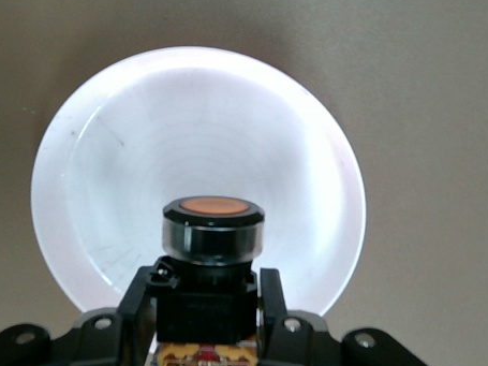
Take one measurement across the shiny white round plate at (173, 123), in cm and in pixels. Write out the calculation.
True size ~ 18.0 cm
Opposite edges: (32, 176), (362, 182)
Apparent size = sqrt((362 - 32)**2 + (182 - 176)**2) = 330 px
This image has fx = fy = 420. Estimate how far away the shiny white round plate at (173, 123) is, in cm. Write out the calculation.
Distance = focal length * true size / apparent size = 420 * 18.0 / 330 = 22.9 cm
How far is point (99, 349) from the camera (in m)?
0.106
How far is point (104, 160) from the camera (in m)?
0.239
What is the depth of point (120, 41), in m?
0.225
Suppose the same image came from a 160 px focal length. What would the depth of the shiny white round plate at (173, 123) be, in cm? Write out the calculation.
Distance = focal length * true size / apparent size = 160 * 18.0 / 330 = 8.7 cm
